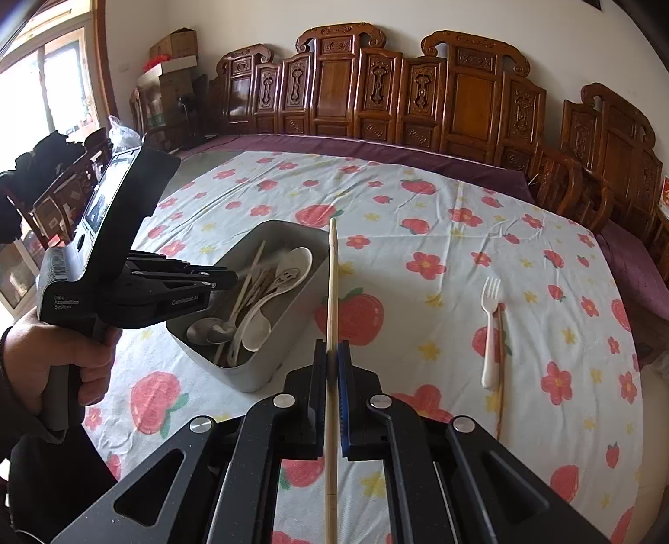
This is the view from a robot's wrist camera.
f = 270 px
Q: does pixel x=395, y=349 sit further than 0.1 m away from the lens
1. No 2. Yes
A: 2.
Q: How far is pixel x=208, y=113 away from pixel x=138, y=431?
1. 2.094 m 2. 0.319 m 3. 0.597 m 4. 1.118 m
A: 1.
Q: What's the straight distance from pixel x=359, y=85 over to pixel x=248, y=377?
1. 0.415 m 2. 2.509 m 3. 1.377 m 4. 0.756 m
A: 3.
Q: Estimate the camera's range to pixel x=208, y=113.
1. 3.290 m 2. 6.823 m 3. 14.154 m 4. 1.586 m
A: 4.
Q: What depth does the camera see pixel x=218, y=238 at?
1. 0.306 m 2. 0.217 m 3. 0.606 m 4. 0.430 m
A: 4.
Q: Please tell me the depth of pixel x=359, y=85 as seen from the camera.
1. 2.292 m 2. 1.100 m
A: 2.
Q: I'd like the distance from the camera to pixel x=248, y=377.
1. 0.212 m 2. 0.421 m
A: 1.
